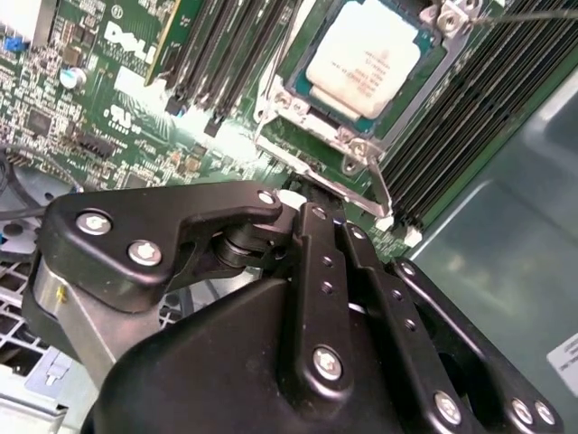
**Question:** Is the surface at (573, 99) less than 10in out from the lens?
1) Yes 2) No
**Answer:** 1) Yes

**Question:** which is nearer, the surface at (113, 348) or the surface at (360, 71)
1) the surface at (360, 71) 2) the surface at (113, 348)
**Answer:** 2) the surface at (113, 348)

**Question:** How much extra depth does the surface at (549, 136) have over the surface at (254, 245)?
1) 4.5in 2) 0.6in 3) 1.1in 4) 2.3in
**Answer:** 4) 2.3in

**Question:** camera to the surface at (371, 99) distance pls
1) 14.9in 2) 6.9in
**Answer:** 2) 6.9in

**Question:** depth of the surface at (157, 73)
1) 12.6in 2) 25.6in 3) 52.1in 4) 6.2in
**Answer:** 4) 6.2in

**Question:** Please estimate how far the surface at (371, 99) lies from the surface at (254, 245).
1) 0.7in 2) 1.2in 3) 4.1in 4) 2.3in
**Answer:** 3) 4.1in

